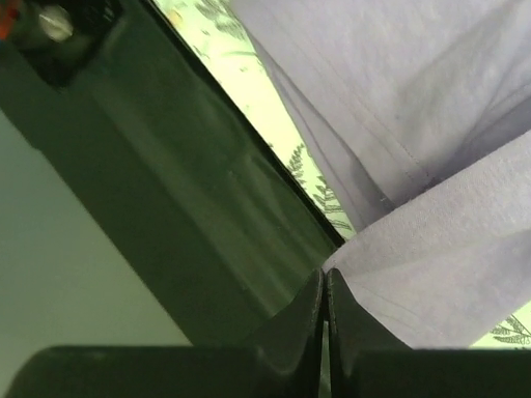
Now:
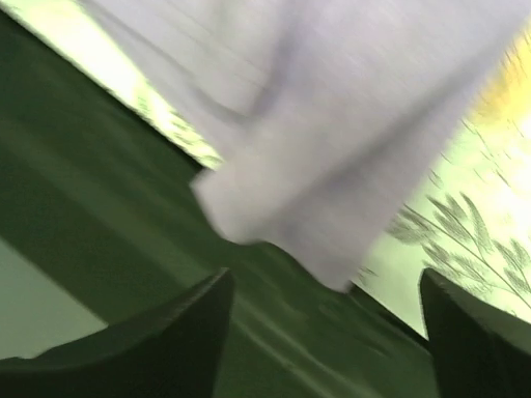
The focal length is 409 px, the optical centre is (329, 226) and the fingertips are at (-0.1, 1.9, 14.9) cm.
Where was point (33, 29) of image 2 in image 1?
[213, 74]
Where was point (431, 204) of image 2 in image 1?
out of view
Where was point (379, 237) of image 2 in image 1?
[482, 334]
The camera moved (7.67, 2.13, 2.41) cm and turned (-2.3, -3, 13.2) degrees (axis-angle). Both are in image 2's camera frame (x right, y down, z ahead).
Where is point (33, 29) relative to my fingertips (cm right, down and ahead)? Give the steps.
In image 1: (213, 74)
Lens distortion: small
With the camera's turn undone = (213, 74) rotated by (2.3, 3, -13.2) degrees = (201, 86)
Shift in x = 201 - 33 = 168 px
Pixels from centre = 201 - 329 = -128 px
Depth = (focal length * move right - pixels from centre * move ahead) / shift = (409 * 7.67 - (-128) * 2.41) / 168 = (3137.03 - (-308.48)) / 168 = 3445.51 / 168 = 20.5 cm
Right of the camera ≈ -15.0 cm
Down from the camera ≈ -10.0 cm
From the fingertips = (right, down, depth) - fingertips = (-15.0, -10.0, 20.5) - (-0.1, 1.9, 14.9) = (-14.9, -11.9, 5.6) cm
Would the fingertips close on that exact spot? no
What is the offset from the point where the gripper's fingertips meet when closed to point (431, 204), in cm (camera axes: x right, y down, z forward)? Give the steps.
In image 1: out of view, so can't triangulate
Depth by eye ≈ 17.7 cm
Right of the camera = (x - centre x) * depth / focal length = (431 - 329) * 17.7 / 409 = 4.4 cm
Down from the camera = (y - centre y) * depth / focal length = (204 - 226) * 17.7 / 409 = -1.0 cm
From the fingertips = (right, down, depth) - fingertips = (4.4, -1.0, 17.7) - (-0.1, 1.9, 14.9) = (4.5, -2.9, 2.8) cm
Would the fingertips close on that exact spot? no
